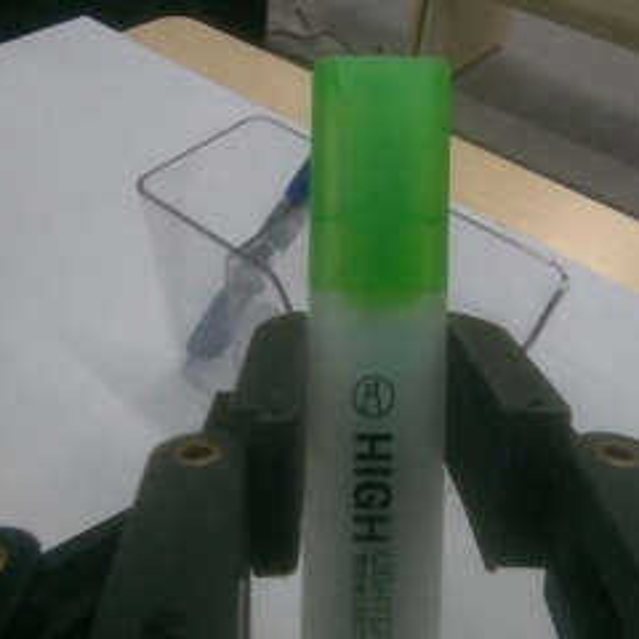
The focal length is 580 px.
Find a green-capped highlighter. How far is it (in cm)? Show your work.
Position in the image: (382, 97)
Endpoints: (310, 347), (443, 350)
Size in the image = √((443 − 310)² + (350 − 347)²) = 133 px
Actual size ≈ 1.9 cm
Depth = focal length × actual size / size in the image = 580 × 1.9 / 133 = 8.3 cm
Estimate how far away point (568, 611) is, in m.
0.07
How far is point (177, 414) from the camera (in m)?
0.25
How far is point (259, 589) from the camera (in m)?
0.20
